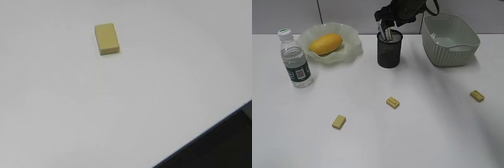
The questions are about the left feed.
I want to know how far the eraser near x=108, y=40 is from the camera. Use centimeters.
About 37.6 cm
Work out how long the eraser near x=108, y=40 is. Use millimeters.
About 34 mm
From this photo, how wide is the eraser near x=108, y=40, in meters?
About 0.023 m
